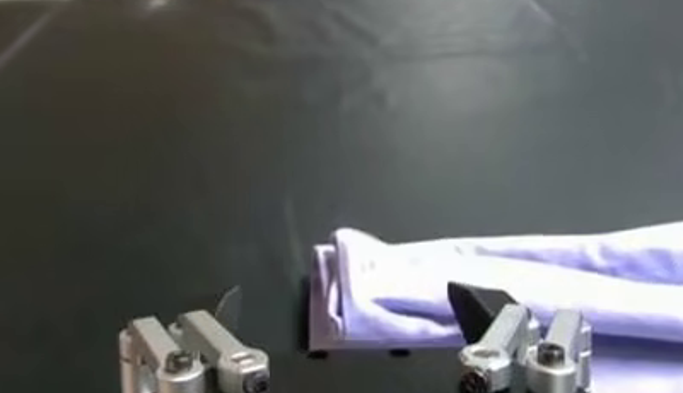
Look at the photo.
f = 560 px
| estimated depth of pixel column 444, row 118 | 41.6 centimetres |
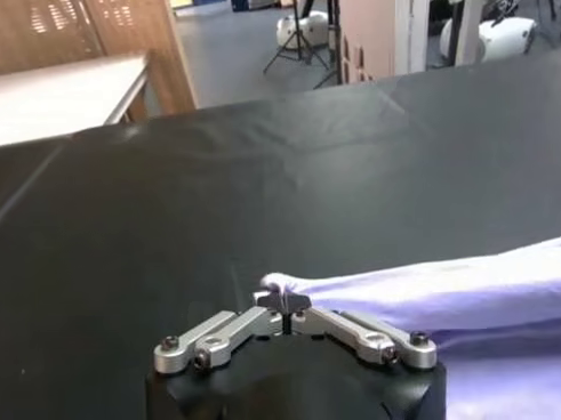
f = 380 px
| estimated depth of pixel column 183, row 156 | 49.8 centimetres |
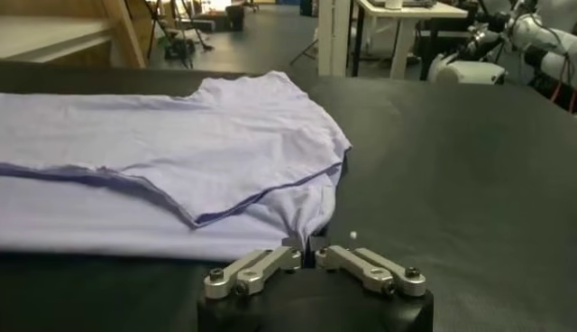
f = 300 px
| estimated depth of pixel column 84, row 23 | 105.5 centimetres |
